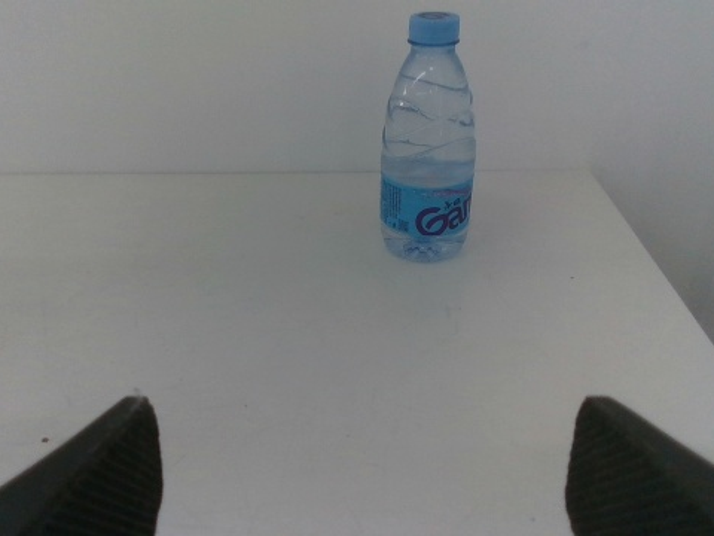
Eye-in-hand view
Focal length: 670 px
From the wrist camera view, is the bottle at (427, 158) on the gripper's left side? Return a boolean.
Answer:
false
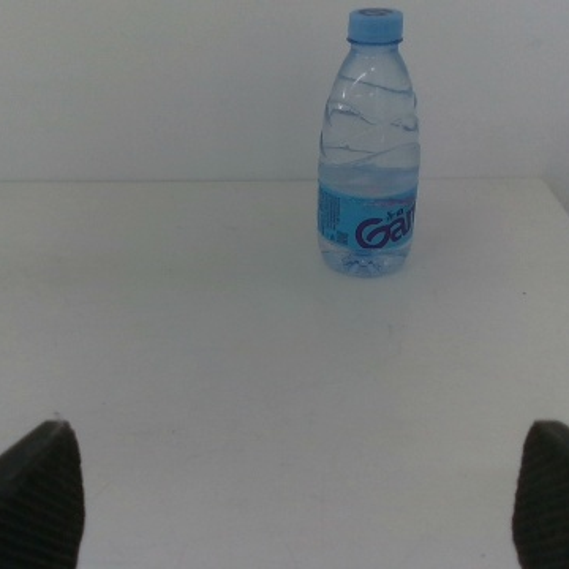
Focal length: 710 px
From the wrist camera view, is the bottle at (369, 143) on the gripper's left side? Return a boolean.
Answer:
false
